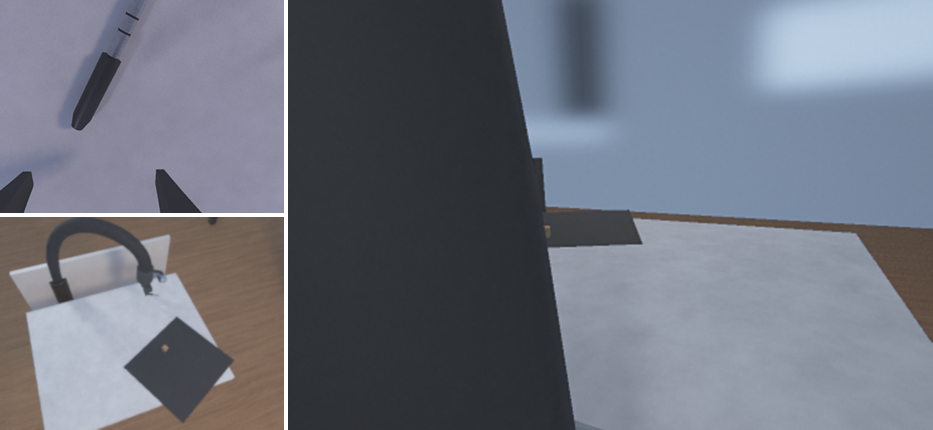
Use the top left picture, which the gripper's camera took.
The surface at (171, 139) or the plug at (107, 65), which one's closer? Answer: Going with the plug at (107, 65).
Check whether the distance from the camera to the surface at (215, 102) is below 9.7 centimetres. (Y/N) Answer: N
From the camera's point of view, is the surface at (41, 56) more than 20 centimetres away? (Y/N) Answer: N
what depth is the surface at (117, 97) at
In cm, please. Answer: Roughly 12.3 centimetres from the viewpoint.
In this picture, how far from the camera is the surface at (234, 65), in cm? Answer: About 12.1 centimetres.
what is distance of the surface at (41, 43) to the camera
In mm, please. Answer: Maybe 107 millimetres.
